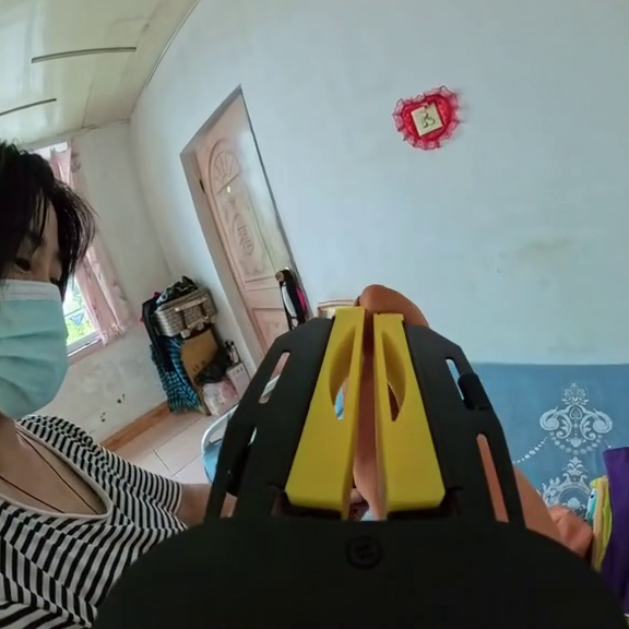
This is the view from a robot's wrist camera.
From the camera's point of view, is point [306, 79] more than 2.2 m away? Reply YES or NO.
NO
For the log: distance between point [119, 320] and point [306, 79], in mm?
2510 mm
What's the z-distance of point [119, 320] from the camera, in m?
2.580 m
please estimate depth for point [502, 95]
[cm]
69.1 cm
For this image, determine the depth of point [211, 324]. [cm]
256.9 cm
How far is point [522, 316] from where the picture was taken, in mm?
905 mm
